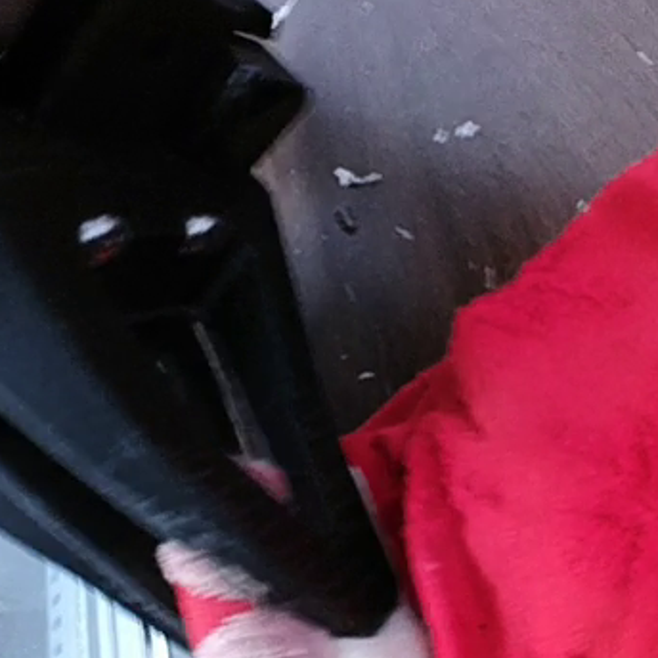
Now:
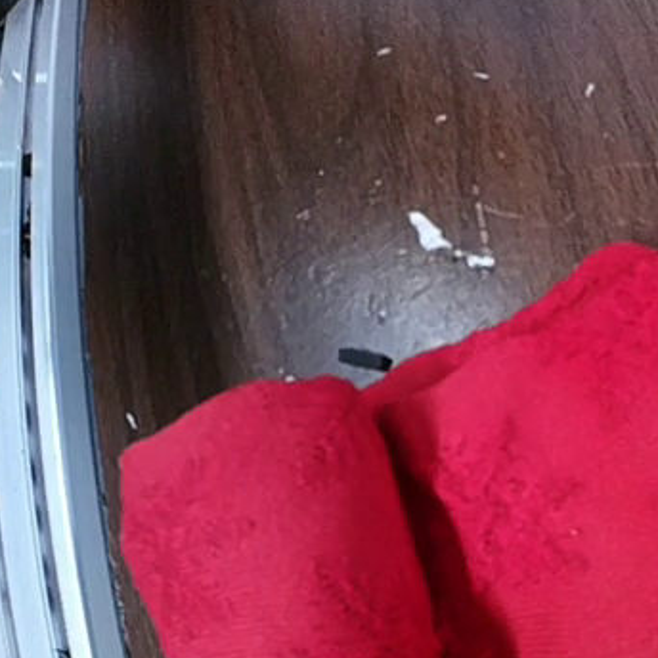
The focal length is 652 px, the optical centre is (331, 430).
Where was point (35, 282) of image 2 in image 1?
hidden
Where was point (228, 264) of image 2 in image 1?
hidden
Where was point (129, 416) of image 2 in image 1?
hidden
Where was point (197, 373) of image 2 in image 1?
hidden
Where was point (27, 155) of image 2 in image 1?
hidden
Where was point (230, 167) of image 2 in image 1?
hidden
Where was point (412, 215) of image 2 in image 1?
[335, 169]
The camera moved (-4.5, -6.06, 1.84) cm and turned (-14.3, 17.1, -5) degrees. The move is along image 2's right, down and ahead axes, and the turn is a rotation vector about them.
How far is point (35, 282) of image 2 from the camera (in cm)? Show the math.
Match in image 1: hidden, so can't triangulate
Depth by eye ~ 16.6 cm
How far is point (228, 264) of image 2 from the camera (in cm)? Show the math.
Match in image 1: hidden, so can't triangulate
Depth by eye ~ 12.4 cm
